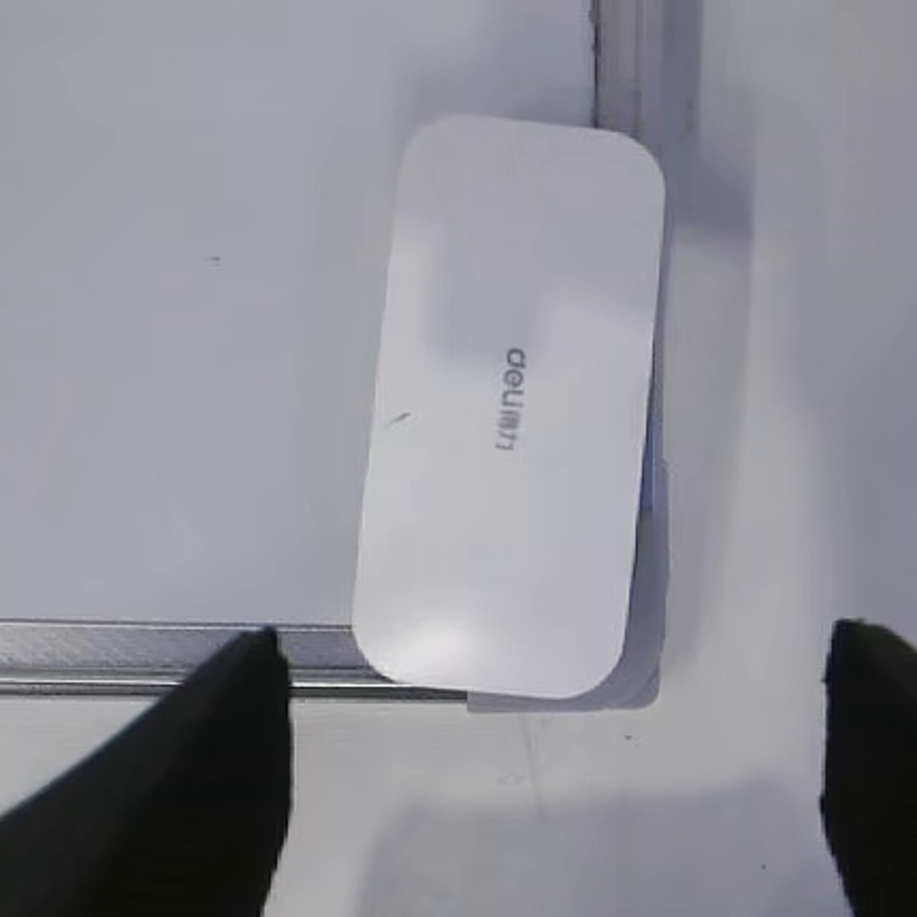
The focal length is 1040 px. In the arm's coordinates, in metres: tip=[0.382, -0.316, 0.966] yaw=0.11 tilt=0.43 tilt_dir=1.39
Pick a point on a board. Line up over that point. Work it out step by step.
Board: at (137, 320)
Going straight down, the gripper lands at: (479, 580)
Error right in the picture ≈ -0.081 m
Error up in the picture ≈ 0.062 m
Picture right, in the arm's axes = (cos(yaw), sin(yaw)) = (cos(0.11), sin(0.11)) = (0.994, 0.110)
Picture up, in the arm's axes = (-sin(yaw), cos(yaw)) = (-0.110, 0.994)
Move = error right × picture right + error up × picture up = -0.081 × (0.994, 0.110) + 0.062 × (-0.110, 0.994) = (-0.087, 0.053) m
Goal = tip + move = (0.382, -0.316) + (-0.087, 0.053) = (0.295, -0.263) m
Distance to move = √((-0.087)² + 0.053²) = 0.102 m
Already lined up (within 0.02 m)? 0.102 ≥ 0.02, so no
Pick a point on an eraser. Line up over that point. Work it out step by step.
Eraser: at (508, 408)
Going straight down, the gripper lands at: (479, 580)
Error right in the picture ≈ 0.007 m
Error up in the picture ≈ 0.038 m
Picture right, in the arm's axes = (cos(yaw), sin(yaw)) = (cos(0.11), sin(0.11)) = (0.994, 0.110)
Picture up, in the arm's axes = (-sin(yaw), cos(yaw)) = (-0.110, 0.994)
Move = error right × picture right + error up × picture up = 0.007 × (0.994, 0.110) + 0.038 × (-0.110, 0.994) = (0.003, 0.039) m
Goal = tip + move = (0.382, -0.316) + (0.003, 0.039) = (0.385, -0.277) m
Distance to move = √(0.003² + 0.039²) = 0.039 m
Already lined up (within 0.02 m)? 0.039 ≥ 0.02, so no
